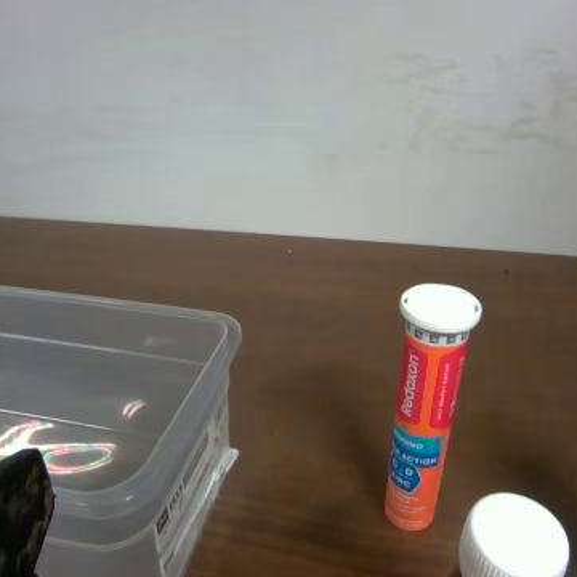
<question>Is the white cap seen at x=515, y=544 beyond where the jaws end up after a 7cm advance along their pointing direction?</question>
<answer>No.</answer>
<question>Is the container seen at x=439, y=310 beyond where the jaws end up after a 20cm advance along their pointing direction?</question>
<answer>No.</answer>
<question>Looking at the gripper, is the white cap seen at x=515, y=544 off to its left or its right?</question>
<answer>To bring the tool in line with the white cap seen at x=515, y=544, nudge it right.</answer>
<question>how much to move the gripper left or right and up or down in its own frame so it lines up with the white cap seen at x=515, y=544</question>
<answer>To center the white cap seen at x=515, y=544 on the tool axis, the gripper moves 6.2cm to the right and 5.8cm down.</answer>
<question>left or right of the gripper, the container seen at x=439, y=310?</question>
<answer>Aligning the TCP with the container seen at x=439, y=310 requires a shift to the right.</answer>
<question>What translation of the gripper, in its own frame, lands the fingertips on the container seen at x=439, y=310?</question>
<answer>In the end effector's frame, the offset from the fingertips to the container seen at x=439, y=310 is 5.8cm to the right, 2.9cm down and 12.4cm forward.</answer>
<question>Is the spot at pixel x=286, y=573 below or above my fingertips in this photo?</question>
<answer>In the photo, the spot at pixel x=286, y=573 is below the fingertips.</answer>
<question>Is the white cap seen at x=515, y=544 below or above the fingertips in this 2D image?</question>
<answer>In the 2D image, the white cap seen at x=515, y=544 is below the fingertips.</answer>
